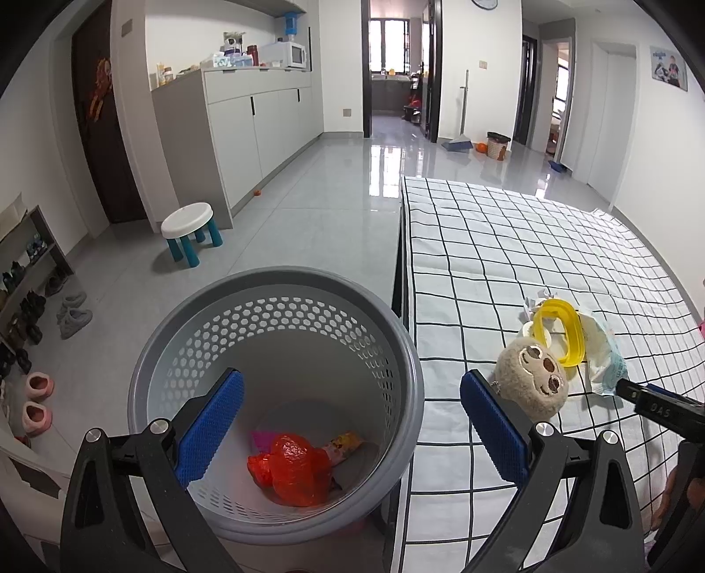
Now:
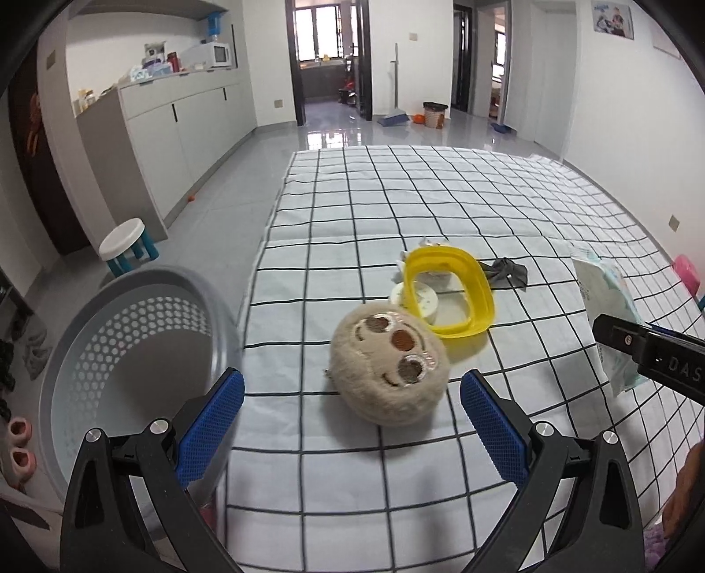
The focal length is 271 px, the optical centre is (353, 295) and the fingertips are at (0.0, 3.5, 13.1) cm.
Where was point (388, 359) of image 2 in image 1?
[543, 376]
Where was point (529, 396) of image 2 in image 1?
[599, 412]
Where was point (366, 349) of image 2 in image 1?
[530, 369]
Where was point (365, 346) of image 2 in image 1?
[529, 367]
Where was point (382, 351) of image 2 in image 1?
[540, 371]
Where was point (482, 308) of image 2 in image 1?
[576, 348]
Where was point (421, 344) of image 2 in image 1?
[557, 369]
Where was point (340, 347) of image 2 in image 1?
[514, 367]
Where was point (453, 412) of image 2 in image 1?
[559, 417]
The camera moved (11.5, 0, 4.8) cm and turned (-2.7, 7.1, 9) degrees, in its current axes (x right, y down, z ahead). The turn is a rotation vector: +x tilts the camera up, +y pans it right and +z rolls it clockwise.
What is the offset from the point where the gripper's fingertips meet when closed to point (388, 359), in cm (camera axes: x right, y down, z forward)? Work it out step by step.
In image 1: (543, 376)
Lens distortion: too large to triangulate
Estimated depth ~ 13.5 cm
Right of the camera = (x - centre x) * depth / focal length = (388 - 353) * 13.5 / 271 = 1.7 cm
Down from the camera = (y - centre y) * depth / focal length = (359 - 295) * 13.5 / 271 = 3.2 cm
From the fingertips = (right, down, depth) - fingertips = (1.7, 3.2, 13.5) - (0.0, 3.5, 13.1) = (1.7, -0.3, 0.4) cm
Between the fingers? yes
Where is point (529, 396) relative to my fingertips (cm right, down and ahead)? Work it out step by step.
In image 1: (599, 412)
Lens distortion: too large to triangulate
Estimated depth ~ 15.1 cm
Right of the camera ~ 12.4 cm
Down from the camera ~ 7.1 cm
From the fingertips = (right, down, depth) - fingertips = (12.4, 7.1, 15.1) - (0.0, 3.5, 13.1) = (12.4, 3.6, 2.0) cm
Between the fingers? no
